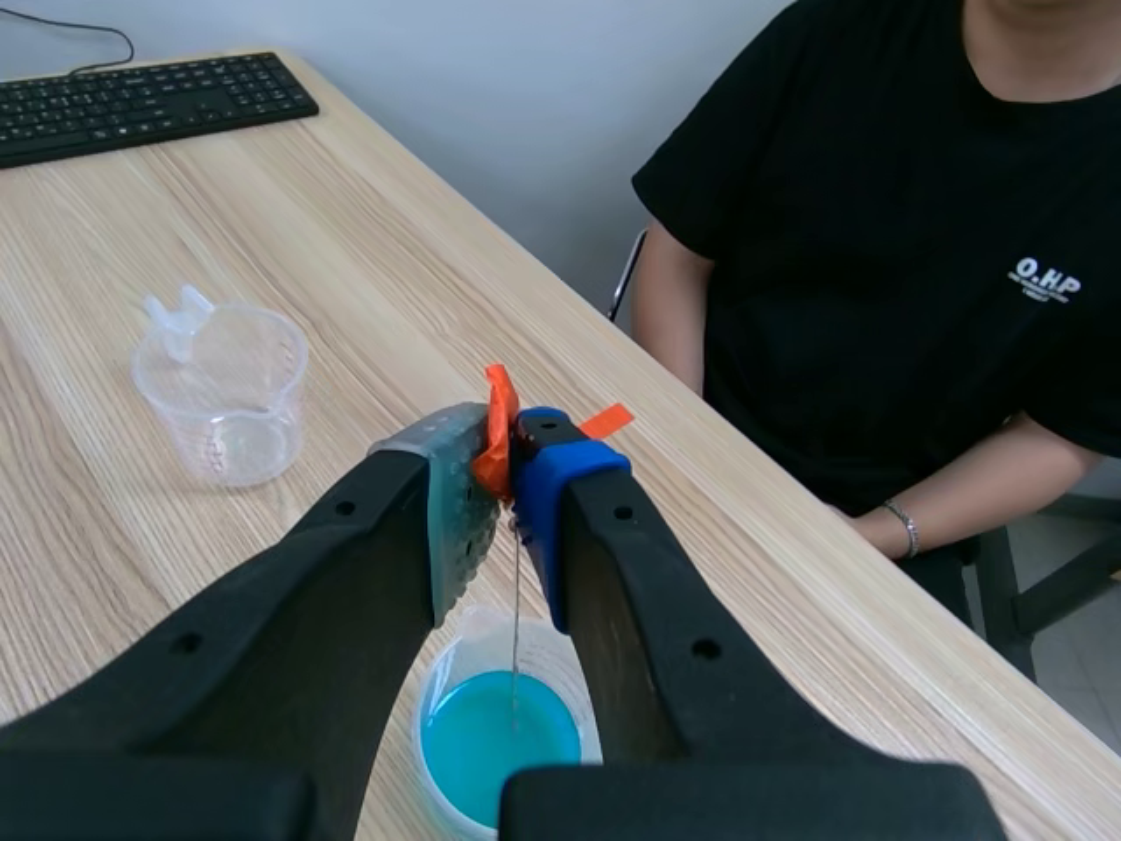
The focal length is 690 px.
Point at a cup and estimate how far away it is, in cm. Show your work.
Pixel: (216, 368)
Endpoints: (199, 478), (238, 303)
Span in pixels = sqrt((238 - 199)**2 + (478 - 303)**2) = 179 px
Actual span ~ 11.0 cm
Depth = focal length * actual span / span in pixels = 690 * 11.0 / 179 = 42.4 cm
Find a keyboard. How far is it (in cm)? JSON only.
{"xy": [56, 118], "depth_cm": 62.0}
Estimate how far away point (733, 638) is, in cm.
6.8
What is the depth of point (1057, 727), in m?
0.435
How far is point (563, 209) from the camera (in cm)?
98.0
